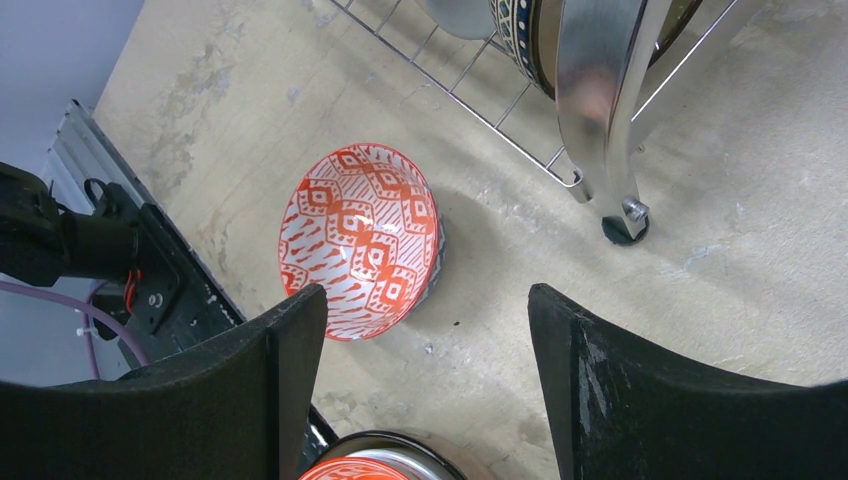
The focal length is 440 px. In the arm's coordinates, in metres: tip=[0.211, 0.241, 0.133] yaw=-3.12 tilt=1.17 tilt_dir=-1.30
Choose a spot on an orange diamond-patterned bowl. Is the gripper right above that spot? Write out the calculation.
Orange diamond-patterned bowl: pixel (360, 232)
Going straight down, the gripper lands at: (535, 309)
Error right in the image ≈ -0.117 m
Error up in the image ≈ 0.057 m
Image right, in the arm's axes = (cos(yaw), sin(yaw)) = (cos(-3.12), sin(-3.12)) = (-1.000, -0.022)
Image up, in the arm's axes = (-sin(yaw), cos(yaw)) = (0.022, -1.000)
Move = error right * image right + error up * image up = -0.117 * (-1.000, -0.022) + 0.057 * (0.022, -1.000) = (0.118, -0.054) m
Goal = tip + move = (0.211, 0.241) + (0.118, -0.054) = (0.329, 0.187) m
Distance to move = sqrt(0.118^2 + (-0.054)^2) = 0.130 m
Lined up (within 0.02 m)? 0.130 >= 0.02, so no
